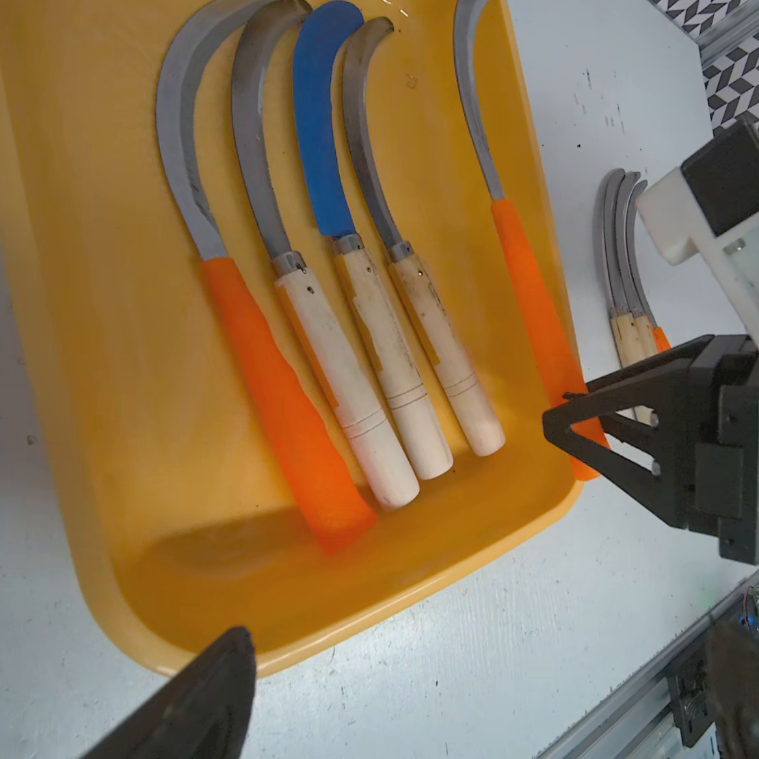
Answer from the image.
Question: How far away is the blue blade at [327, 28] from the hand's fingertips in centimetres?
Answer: 30.7 cm

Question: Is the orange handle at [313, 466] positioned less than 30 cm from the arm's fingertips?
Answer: yes

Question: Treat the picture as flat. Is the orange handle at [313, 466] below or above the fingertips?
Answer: above

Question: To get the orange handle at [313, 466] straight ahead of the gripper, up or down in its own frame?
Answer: down

